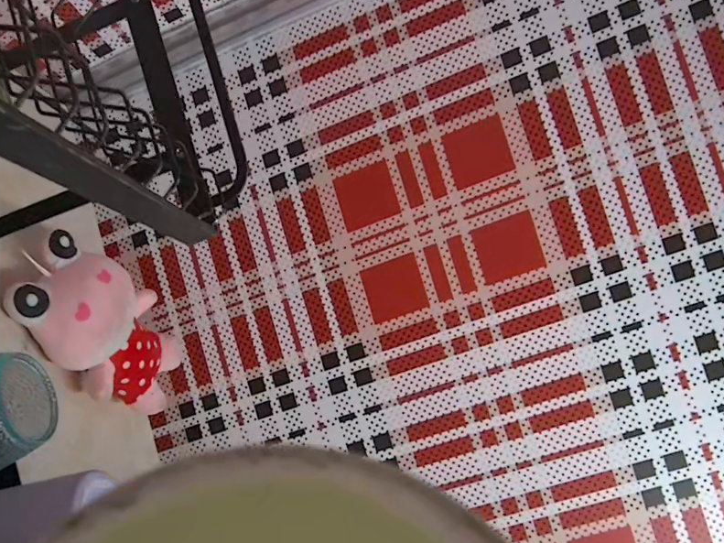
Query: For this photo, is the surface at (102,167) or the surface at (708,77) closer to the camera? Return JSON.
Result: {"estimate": "surface at (102,167)"}
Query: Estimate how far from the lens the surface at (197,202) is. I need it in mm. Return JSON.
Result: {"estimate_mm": 372}
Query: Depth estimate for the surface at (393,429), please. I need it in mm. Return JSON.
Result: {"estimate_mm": 758}
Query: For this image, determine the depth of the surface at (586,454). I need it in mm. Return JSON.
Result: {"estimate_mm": 733}
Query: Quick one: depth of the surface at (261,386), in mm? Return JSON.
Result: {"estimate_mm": 781}
